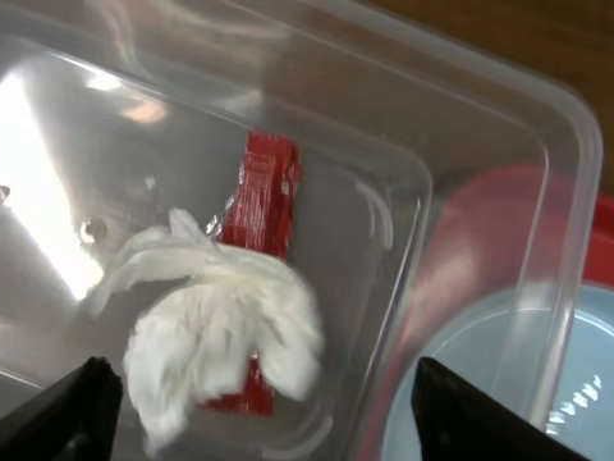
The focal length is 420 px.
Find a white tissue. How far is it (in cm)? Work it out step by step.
Pixel: (242, 311)
Endpoints: (170, 225), (238, 391)
Size in pixels = √((238 - 170)² + (391 - 225)²) = 179 px
Physical size ≈ 8.5 cm
Depth = focal length × physical size / size in pixels = 420 × 8.5 / 179 = 19.9 cm
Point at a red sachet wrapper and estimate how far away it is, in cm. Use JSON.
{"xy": [256, 229], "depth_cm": 19.7}
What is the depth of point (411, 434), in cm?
19.1
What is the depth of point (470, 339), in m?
0.189
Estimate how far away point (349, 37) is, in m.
0.133
